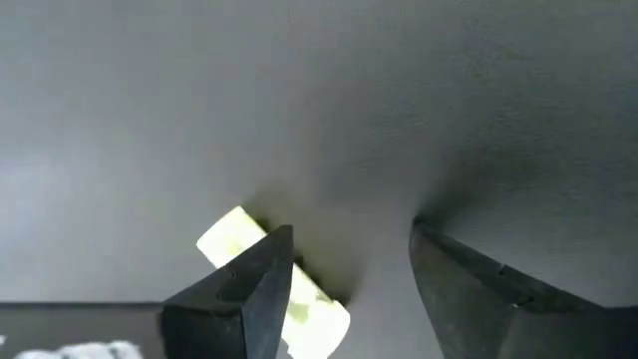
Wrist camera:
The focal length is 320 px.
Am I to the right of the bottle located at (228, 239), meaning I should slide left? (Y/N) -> Y
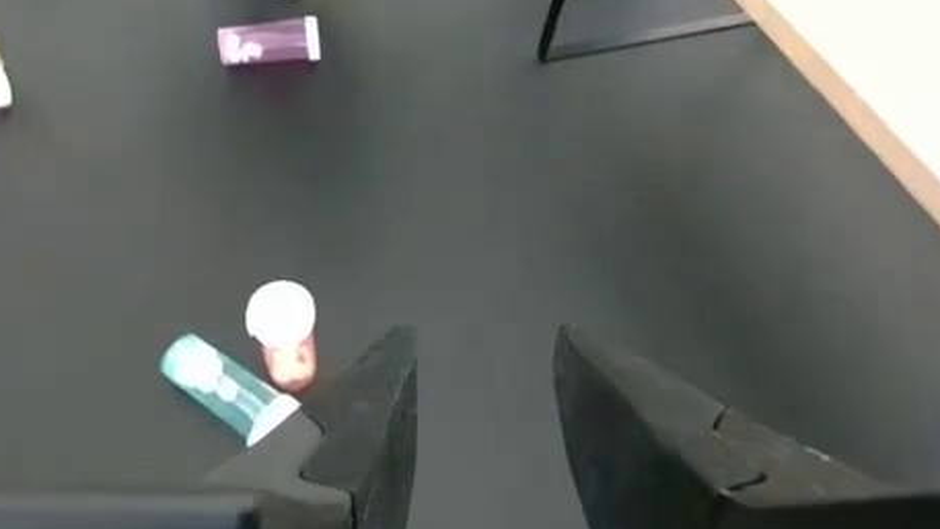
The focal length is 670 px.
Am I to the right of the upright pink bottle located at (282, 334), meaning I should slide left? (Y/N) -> Y
